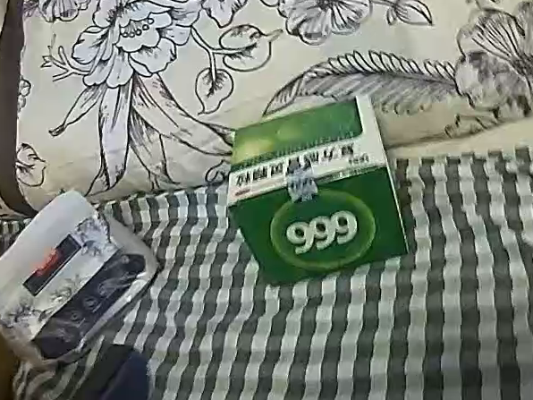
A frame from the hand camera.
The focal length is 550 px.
### depth of the green-and-white cardboard medicine box at 313,205
Answer in metres. Round it.
0.30 m

### From this photo, how wide is the green-and-white cardboard medicine box at 313,205 (metres)? Round it.
0.09 m

